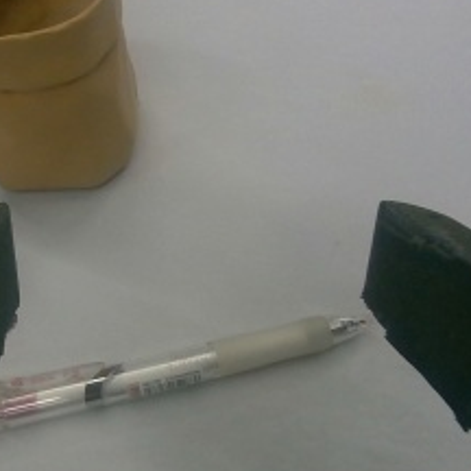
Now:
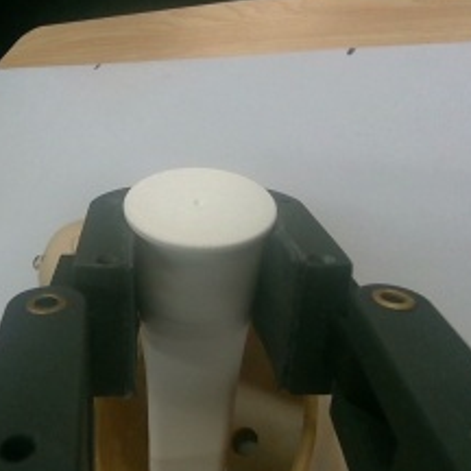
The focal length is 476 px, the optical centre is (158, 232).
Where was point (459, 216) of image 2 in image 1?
[241, 35]
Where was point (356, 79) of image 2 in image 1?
out of view
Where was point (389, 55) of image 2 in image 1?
out of view
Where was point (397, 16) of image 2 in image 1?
out of view
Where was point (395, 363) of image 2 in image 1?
on the gripper
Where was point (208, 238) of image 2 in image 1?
out of view
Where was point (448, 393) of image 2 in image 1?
on the gripper
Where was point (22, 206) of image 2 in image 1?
out of view
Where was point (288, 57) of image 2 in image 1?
out of view
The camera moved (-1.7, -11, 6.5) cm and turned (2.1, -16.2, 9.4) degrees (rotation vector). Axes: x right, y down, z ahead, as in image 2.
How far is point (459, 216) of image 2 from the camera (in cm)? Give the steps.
Same point in image 1: (241, 35)
Lens distortion: small
Without the rotation = (241, 35) rotated by (-2.1, 16.2, -9.4) degrees = (352, 16)
Disparity in y = 16 − 216 = -200 px
Pixels from centre = 16 − 232 = -216 px
Depth = (focal length × move down − pixels from centre × move ahead) / disparity = (476 × (-11) − (-216) × 6.5) / (-200) = (-5236 − (-1404)) / (-200) = -3832 / (-200) = 19.2 cm
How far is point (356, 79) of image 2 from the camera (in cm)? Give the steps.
Same point in image 1: out of view, so can't triangulate
Estimated depth ≈ 25.9 cm
